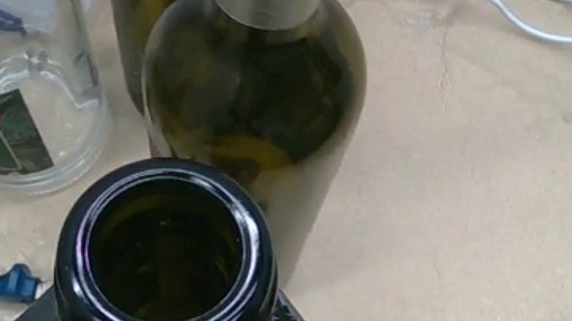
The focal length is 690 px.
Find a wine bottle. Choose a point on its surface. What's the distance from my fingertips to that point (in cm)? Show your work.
Where the fingertips would meet: pixel (176, 277), depth ≈ 14.8 cm
Wine bottle: pixel (255, 58), depth ≈ 19.2 cm
Ahead = object depth - fingertip depth = 19.2 - 14.8 = 4.4 cm
Right of the fingertips ≈ 2.0 cm
Down from the fingertips ≈ -5.4 cm
Straight-line distance = √(ahead² + right² + down²) = √(4.4² + 2.0² + (-5.4)²) = 7.2 cm
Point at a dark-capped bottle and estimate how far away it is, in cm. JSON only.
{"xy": [166, 259], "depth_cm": 11.5}
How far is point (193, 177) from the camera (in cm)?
10.1
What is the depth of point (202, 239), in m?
0.109
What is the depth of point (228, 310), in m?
0.091
